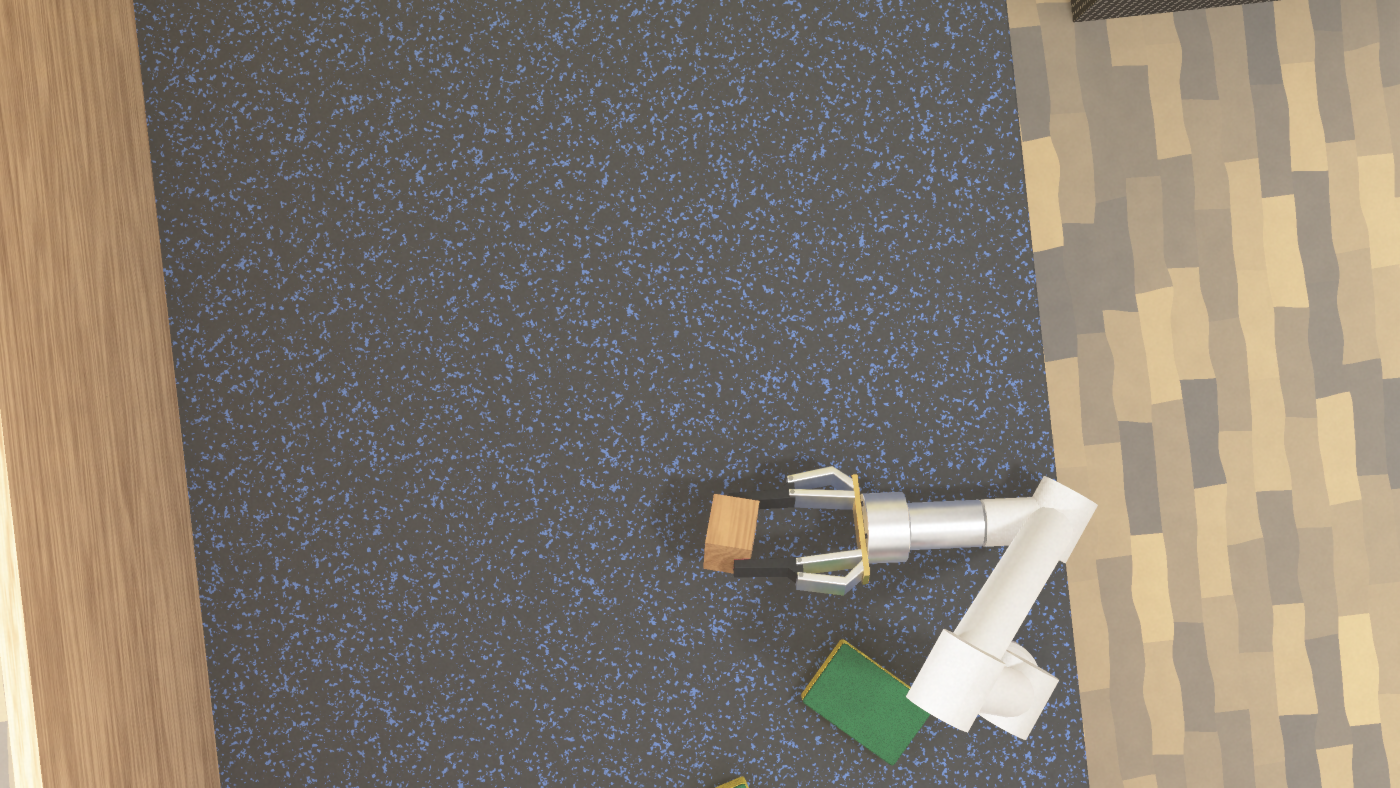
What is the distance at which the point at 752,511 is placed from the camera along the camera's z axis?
178.2cm

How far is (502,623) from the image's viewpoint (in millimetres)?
1883

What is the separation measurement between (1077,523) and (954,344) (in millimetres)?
220

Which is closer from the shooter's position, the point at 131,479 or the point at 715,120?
the point at 131,479

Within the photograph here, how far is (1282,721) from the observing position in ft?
8.229

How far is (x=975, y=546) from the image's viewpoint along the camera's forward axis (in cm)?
180.7

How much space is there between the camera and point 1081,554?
2504 mm

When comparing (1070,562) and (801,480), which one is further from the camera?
(1070,562)

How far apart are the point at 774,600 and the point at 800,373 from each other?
22.7 centimetres

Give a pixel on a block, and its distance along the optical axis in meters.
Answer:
[730,532], 1.770 meters

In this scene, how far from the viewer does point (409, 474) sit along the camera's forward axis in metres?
1.881

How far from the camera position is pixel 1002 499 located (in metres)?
1.811

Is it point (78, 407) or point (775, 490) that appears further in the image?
point (775, 490)

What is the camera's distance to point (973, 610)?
1.630 m

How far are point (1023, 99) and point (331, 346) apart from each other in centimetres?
106.0

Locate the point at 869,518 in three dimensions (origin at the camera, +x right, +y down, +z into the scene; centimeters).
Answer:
(15.9, 11.7, 177.6)

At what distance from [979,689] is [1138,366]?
1.059 metres

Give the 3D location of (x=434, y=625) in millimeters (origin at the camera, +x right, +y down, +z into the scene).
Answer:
(-264, 230, 1883)
